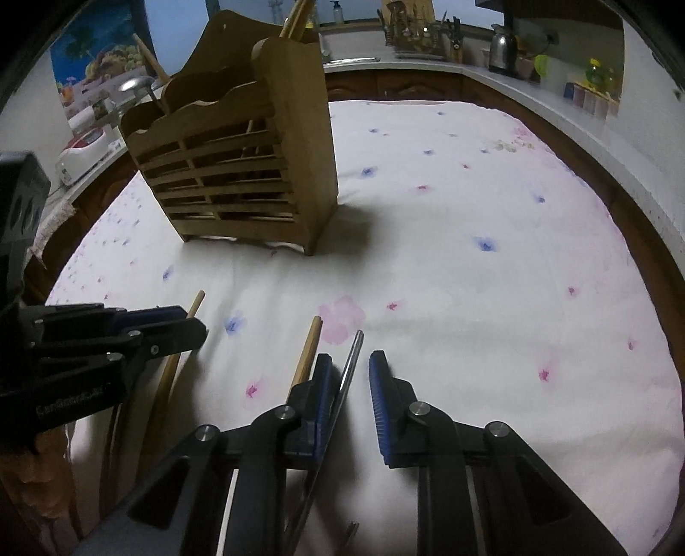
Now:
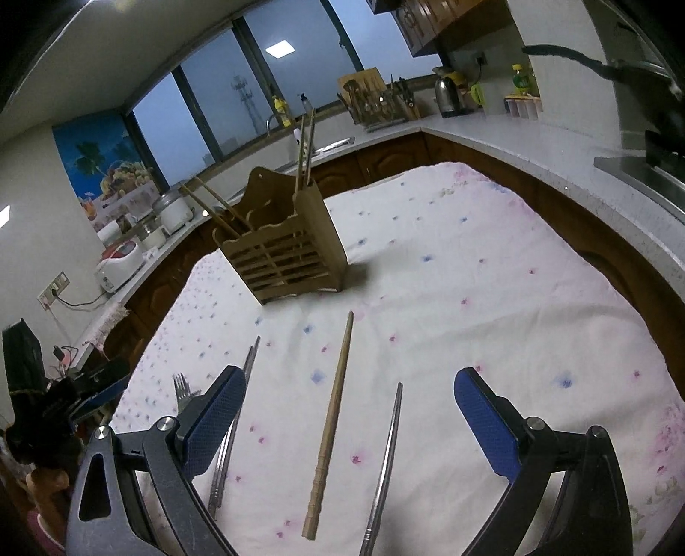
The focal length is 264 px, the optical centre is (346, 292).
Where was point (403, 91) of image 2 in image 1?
[453, 31]
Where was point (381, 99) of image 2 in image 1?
[425, 29]
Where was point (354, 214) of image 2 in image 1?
[363, 129]
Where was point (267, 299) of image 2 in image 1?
[191, 235]
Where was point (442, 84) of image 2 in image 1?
[502, 40]
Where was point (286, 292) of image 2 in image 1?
[218, 231]
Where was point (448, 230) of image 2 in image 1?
[516, 205]
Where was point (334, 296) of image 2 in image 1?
[297, 262]
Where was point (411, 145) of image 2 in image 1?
[443, 84]
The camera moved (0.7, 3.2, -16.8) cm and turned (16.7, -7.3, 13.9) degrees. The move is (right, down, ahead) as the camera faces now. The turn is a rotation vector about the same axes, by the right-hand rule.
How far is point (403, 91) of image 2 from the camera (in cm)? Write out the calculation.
Match in image 1: (453, 31)
Lens distortion: too large to triangulate
Depth by eye ≈ 128.3 cm
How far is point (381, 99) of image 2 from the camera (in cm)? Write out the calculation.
Match in image 1: (425, 29)
Lens distortion: too large to triangulate
Depth by eye ≈ 130.7 cm
